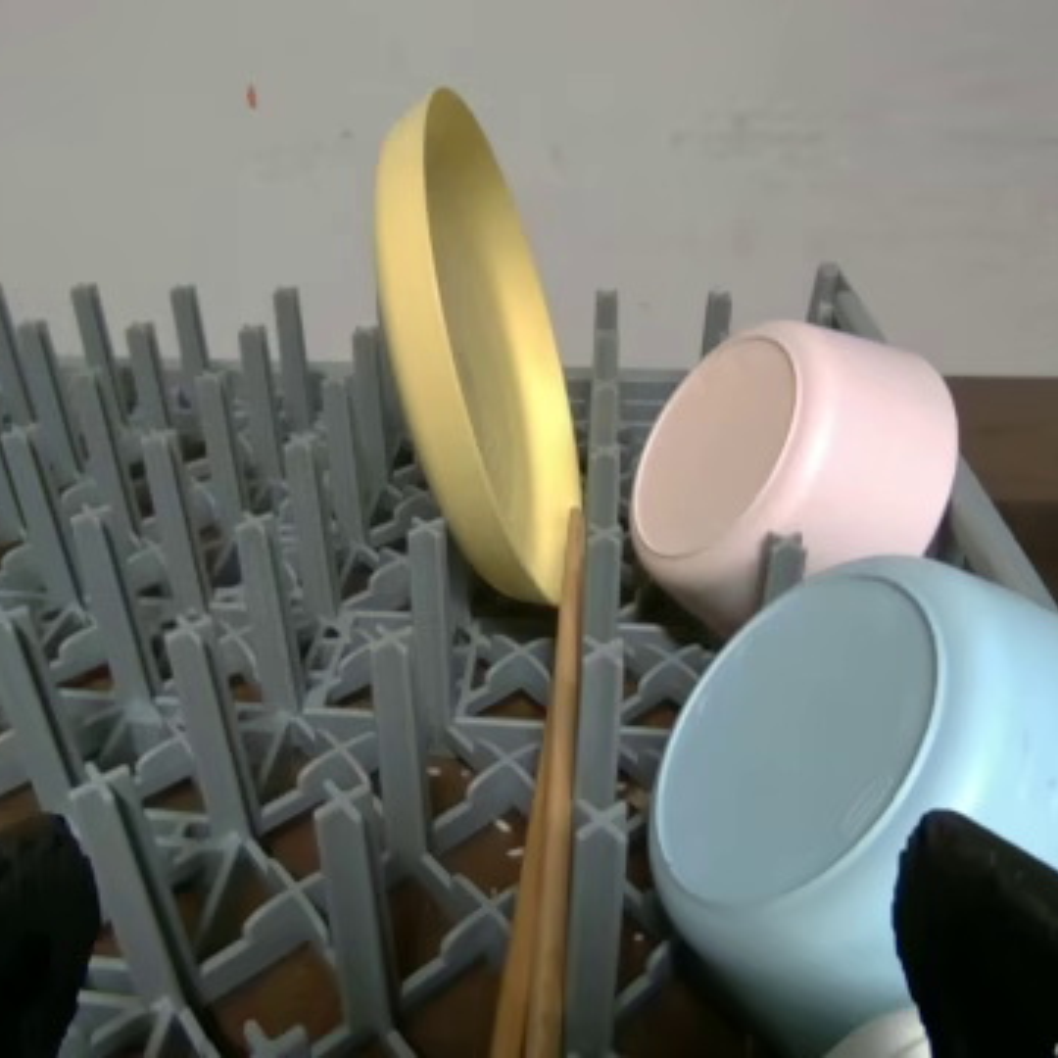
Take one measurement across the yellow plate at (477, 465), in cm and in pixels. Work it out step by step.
True span ≈ 15.6 cm
Edges: (413, 111), (536, 601)
Span in pixels = sqrt((536 - 413)^2 + (601 - 111)^2) = 505 px
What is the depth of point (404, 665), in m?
0.242
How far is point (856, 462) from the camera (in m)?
0.278
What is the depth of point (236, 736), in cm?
26.5
